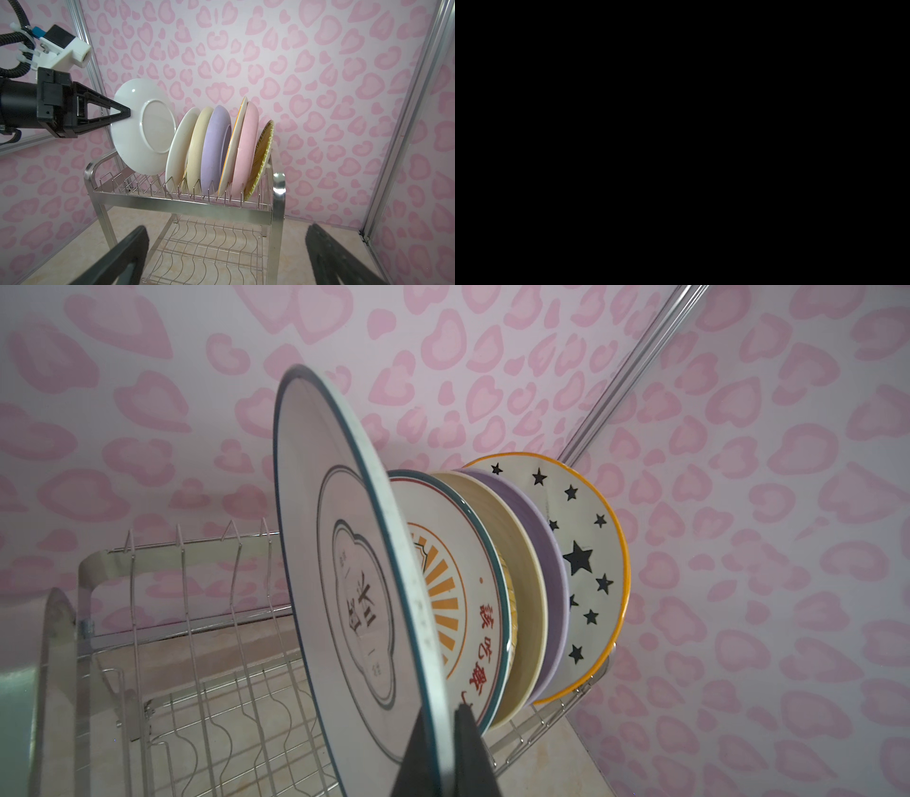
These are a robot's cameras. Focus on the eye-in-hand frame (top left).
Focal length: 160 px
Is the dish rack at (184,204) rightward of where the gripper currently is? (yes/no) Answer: no
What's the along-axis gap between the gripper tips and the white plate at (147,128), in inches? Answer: 9.3 in along the approach axis.
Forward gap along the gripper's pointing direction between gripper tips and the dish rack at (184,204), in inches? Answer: 5.9 in.
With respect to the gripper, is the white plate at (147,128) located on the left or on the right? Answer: My answer: left.
